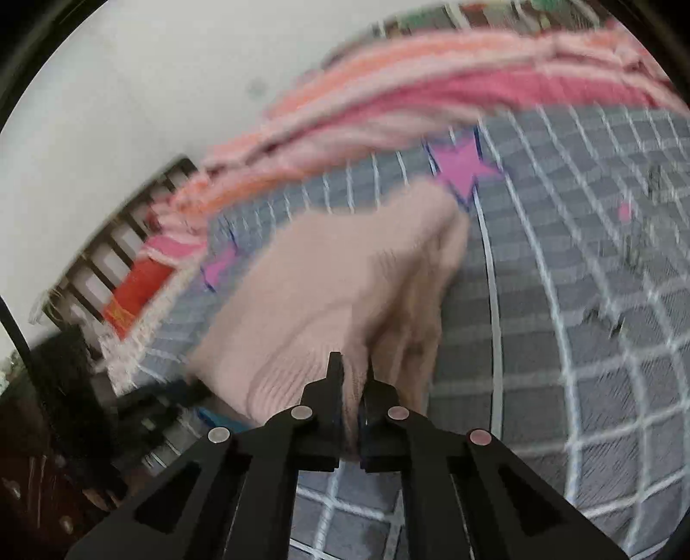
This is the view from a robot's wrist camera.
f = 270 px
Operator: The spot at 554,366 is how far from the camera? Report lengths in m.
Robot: 0.110 m
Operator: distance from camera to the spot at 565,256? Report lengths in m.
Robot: 0.154 m
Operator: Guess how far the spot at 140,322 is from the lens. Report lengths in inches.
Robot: 22.8 in
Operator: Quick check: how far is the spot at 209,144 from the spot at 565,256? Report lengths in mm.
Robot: 1218 mm
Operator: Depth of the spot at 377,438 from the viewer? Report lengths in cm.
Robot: 7.2 cm
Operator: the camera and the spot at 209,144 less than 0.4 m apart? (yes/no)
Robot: no
